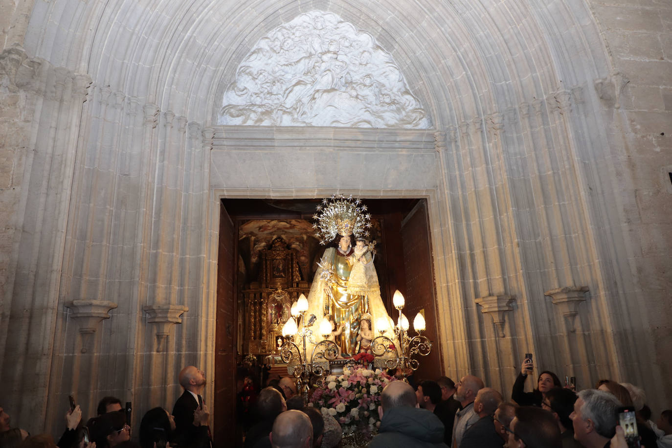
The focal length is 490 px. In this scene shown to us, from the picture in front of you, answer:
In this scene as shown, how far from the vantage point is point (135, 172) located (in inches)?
239

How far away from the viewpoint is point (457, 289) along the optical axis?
6953 millimetres

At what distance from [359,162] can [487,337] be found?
3.17 m

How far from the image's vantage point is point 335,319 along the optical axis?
296 inches

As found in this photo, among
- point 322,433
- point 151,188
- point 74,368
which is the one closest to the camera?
point 322,433

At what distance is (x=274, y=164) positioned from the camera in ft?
24.4

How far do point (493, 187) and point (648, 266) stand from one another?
2144 millimetres

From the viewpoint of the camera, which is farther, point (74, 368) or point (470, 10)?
point (470, 10)

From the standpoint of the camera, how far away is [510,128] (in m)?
7.00

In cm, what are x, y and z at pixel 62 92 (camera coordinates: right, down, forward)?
(-303, -146, 545)

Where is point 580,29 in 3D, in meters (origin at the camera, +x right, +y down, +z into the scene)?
(3.28, -2.61, 6.60)

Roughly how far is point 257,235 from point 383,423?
36.5ft

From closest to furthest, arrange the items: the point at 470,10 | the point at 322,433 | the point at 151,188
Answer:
the point at 322,433 < the point at 151,188 < the point at 470,10

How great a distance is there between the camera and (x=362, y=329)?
23.9 ft

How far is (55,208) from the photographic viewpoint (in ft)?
16.6

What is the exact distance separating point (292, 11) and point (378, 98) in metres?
2.04

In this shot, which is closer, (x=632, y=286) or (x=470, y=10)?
(x=632, y=286)

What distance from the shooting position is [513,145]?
6.92 m

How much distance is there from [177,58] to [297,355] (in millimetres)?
4517

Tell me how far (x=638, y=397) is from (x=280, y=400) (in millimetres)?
2445

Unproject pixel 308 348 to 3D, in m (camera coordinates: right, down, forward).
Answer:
(-0.40, 1.79, 7.08)

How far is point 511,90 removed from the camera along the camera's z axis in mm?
7129
